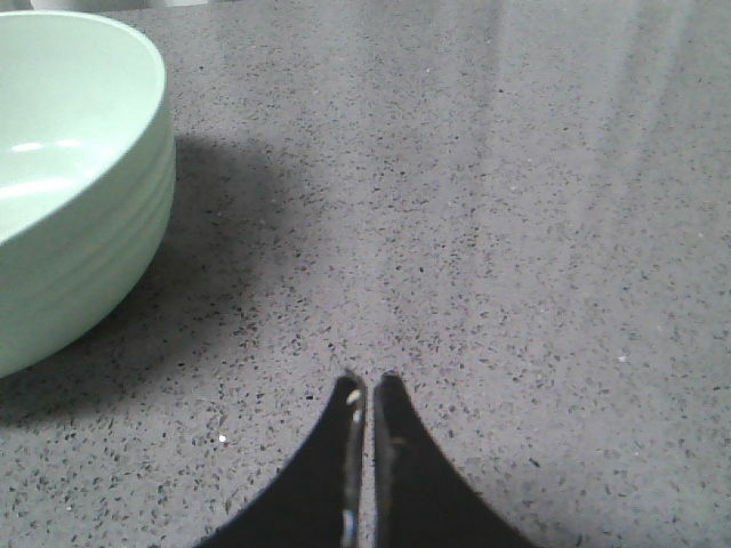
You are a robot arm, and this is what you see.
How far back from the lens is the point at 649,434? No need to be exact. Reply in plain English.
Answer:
Around 21 cm.
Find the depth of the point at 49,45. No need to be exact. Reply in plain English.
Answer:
About 28 cm.
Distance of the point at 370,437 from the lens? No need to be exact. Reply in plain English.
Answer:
Approximately 19 cm.
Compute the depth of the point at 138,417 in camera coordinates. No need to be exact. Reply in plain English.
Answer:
The point at 138,417 sits about 23 cm away.
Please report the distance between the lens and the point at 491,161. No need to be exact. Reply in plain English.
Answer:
Depth: 33 cm.
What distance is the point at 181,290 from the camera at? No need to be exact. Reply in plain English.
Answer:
Roughly 27 cm from the viewpoint.
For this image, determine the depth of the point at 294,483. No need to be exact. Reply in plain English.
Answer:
Looks like 8 cm.
